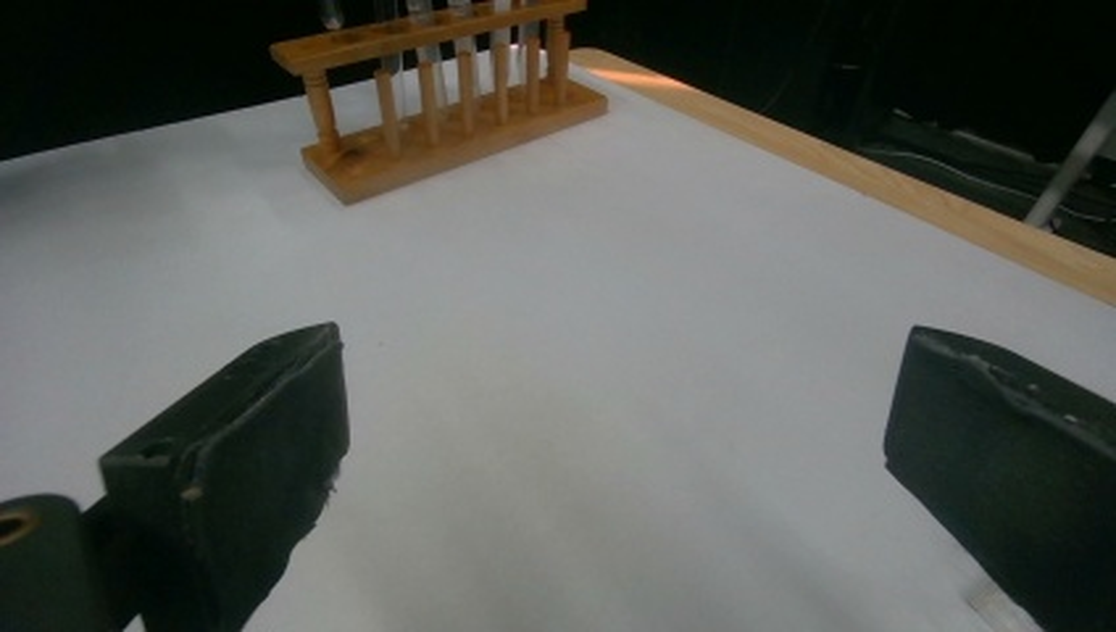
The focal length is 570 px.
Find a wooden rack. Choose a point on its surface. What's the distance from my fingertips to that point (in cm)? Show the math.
Where the fingertips would meet: at (602, 348), depth ≈ 11.2 cm
Wooden rack: at (369, 161), depth ≈ 39.2 cm
Ahead = object depth - fingertip depth = 39.2 - 11.2 = 28.0 cm
Right of the fingertips ≈ -13.7 cm
Down from the fingertips ≈ -11.2 cm
Distance = √(ahead² + right² + down²) = √(28.0² + (-13.7)² + (-11.2)²) = 33.1 cm
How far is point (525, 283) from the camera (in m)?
0.32
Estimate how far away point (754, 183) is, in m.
0.41
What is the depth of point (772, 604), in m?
0.20
